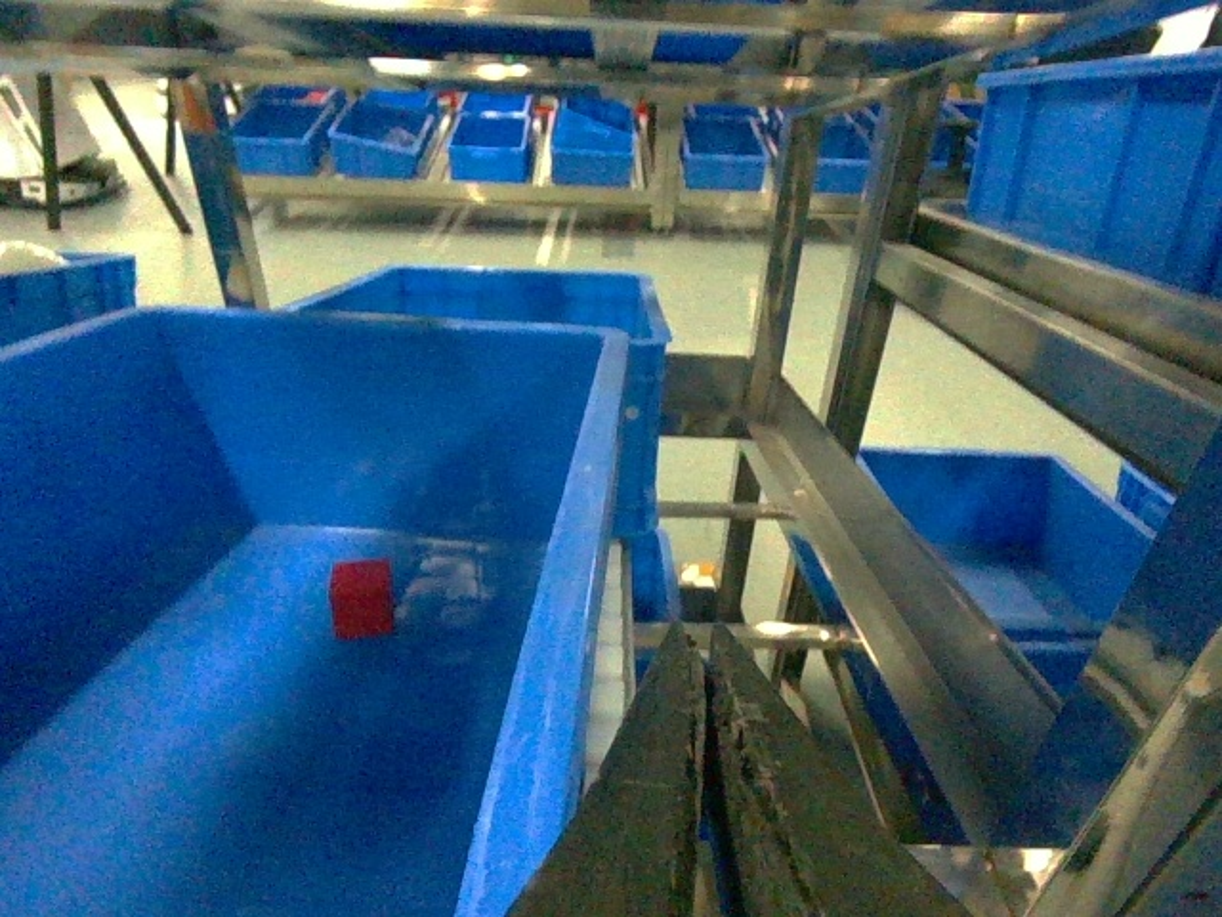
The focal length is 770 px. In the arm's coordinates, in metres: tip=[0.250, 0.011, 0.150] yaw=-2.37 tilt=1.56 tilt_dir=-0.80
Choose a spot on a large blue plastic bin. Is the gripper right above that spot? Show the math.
Large blue plastic bin: pixel (214, 755)
Where the gripper would land: below the picture
Gap right in the picture ≈ -0.216 m
Gap up in the picture ≈ 0.184 m
Picture right, in the arm's axes = (cos(yaw), sin(yaw)) = (cos(-2.37), sin(-2.37)) = (-0.717, -0.697)
Picture up, in the arm's axes = (-sin(yaw), cos(yaw)) = (0.697, -0.717)
Move = gap right × picture right + gap up × picture up = -0.216 × (-0.717, -0.697) + 0.184 × (0.697, -0.717) = (0.283, 0.019) m
New position = tip + move = (0.250, 0.011) + (0.283, 0.019) = (0.533, 0.030) m
Distance to move = √(0.283² + 0.019²) = 0.284 m
Lined up (within 0.02 m)? 0.284 ≥ 0.02, so no
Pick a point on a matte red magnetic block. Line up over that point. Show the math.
Matte red magnetic block: pixel (363, 597)
Where the gripper would land: below the picture
Gap right in the picture ≈ -0.167 m
Gap up in the picture ≈ 0.286 m
Picture right, in the arm's axes = (cos(yaw), sin(yaw)) = (cos(-2.37), sin(-2.37)) = (-0.717, -0.697)
Picture up, in the arm's axes = (-sin(yaw), cos(yaw)) = (0.697, -0.717)
Move = gap right × picture right + gap up × picture up = -0.167 × (-0.717, -0.697) + 0.286 × (0.697, -0.717) = (0.319, -0.089) m
New position = tip + move = (0.250, 0.011) + (0.319, -0.089) = (0.569, -0.078) m
Distance to move = √(0.319² + (-0.089)²) = 0.331 m
Lined up to begin with (within 0.02 m)? 0.331 ≥ 0.02, so no
